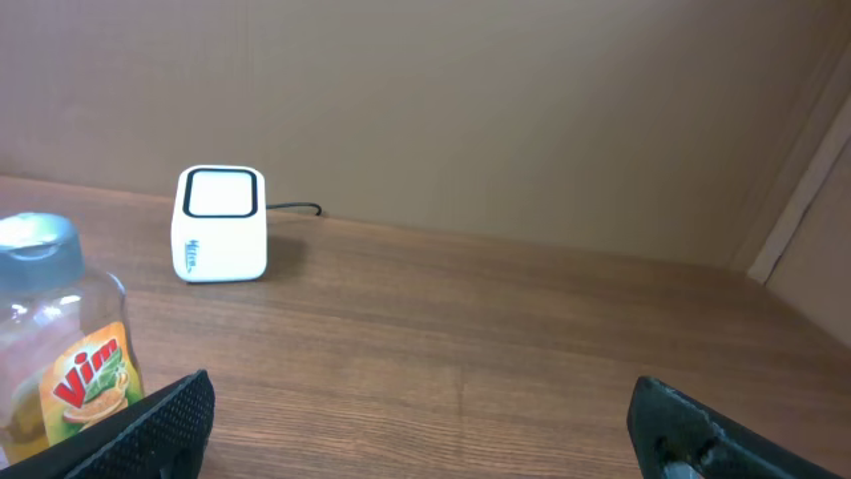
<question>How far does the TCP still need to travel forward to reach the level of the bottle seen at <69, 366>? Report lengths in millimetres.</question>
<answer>Around 83 mm</answer>
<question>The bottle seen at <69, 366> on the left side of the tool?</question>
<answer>Yes</answer>
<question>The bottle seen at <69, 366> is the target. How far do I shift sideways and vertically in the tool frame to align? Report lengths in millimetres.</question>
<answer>Left 164 mm, down 65 mm</answer>
